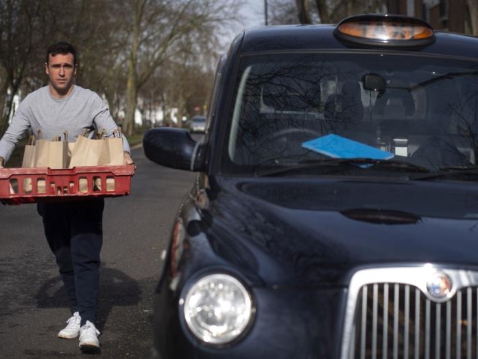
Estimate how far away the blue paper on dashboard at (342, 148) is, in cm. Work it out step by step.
Opposite edges: (301, 143), (393, 157)
Real size ≈ 38.6 cm
Size in pixels = √((393 - 301)² + (157 - 143)²) = 93 px
Focal length ≈ 980 px
Distance from the camera = focal length × real size / size in pixels = 980 × 38.6 / 93 = 406.8 cm
